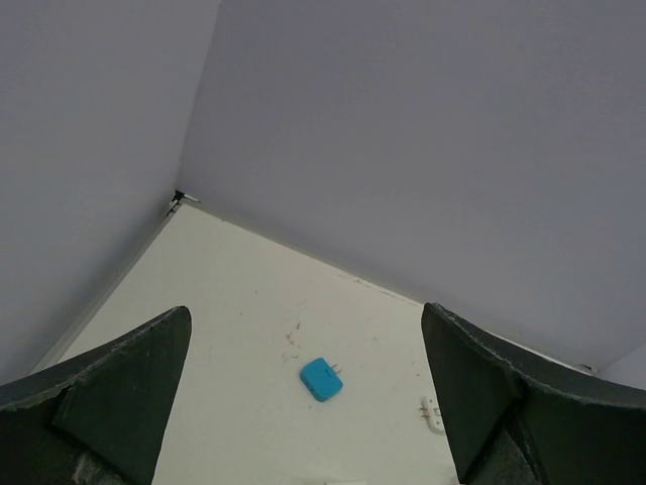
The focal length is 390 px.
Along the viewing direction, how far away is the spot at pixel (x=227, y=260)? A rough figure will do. The camera is 77 cm from the spot at pixel (x=227, y=260).
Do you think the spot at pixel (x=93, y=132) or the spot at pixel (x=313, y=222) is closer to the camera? Looks like the spot at pixel (x=93, y=132).
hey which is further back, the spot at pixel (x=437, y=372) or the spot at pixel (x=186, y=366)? the spot at pixel (x=186, y=366)
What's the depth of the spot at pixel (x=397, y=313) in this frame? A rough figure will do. I'd say 87 cm.
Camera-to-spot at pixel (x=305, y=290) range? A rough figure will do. 80 cm.
